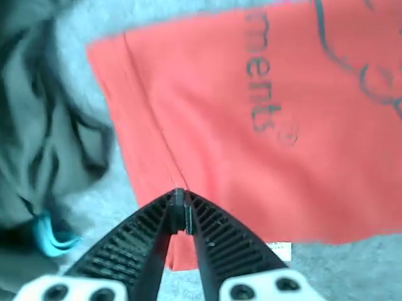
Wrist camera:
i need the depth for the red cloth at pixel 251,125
around 16.9 centimeters
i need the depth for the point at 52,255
around 18.4 centimeters
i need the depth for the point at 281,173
around 17.1 centimeters
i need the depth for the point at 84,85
around 16.2 centimeters
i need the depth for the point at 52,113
around 15.7 centimeters
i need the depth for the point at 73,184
around 16.6 centimeters
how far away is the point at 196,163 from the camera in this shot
around 17.4 centimeters
